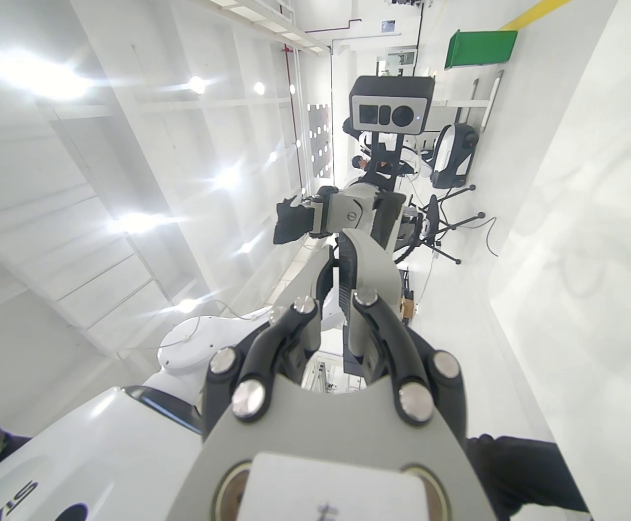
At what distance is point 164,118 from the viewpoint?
3026mm

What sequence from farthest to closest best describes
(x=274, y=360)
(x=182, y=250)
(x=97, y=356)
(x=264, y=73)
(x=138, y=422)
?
(x=264, y=73) → (x=182, y=250) → (x=97, y=356) → (x=138, y=422) → (x=274, y=360)

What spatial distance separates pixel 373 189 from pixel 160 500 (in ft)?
1.360

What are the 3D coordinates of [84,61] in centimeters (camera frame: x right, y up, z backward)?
(-268.2, 195.1, -233.0)

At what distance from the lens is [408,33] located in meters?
4.784

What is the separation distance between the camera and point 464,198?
8.316 feet

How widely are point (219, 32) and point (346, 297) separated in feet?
18.013

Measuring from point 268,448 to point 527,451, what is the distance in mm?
940

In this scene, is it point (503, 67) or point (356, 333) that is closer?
point (356, 333)

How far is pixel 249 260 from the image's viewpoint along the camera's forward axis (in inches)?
183.09

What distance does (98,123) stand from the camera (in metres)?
2.507

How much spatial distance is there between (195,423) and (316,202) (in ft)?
1.277

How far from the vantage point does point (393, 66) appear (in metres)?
5.145

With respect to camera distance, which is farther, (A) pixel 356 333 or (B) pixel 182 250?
(B) pixel 182 250

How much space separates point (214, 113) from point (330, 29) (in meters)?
3.639

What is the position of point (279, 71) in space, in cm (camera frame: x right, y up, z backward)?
(-131.4, 413.3, -527.4)

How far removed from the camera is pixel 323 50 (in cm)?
536.2

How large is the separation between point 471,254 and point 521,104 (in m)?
1.273

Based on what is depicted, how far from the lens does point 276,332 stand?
0.250 feet

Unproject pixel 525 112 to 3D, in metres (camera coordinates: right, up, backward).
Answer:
(1.367, 0.942, -1.575)

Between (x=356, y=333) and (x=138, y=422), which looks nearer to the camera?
(x=356, y=333)

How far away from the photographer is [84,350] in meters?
2.557

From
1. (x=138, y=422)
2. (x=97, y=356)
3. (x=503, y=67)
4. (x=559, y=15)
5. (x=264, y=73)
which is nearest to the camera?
(x=138, y=422)
